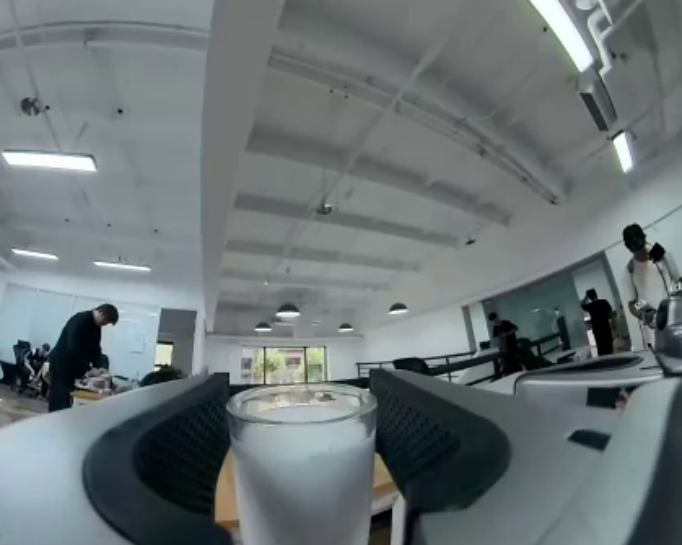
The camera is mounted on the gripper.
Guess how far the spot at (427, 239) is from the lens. 6.08 m
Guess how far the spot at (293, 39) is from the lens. 1.55 m
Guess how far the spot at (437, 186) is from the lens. 4.24 m
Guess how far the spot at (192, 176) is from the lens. 3.23 m
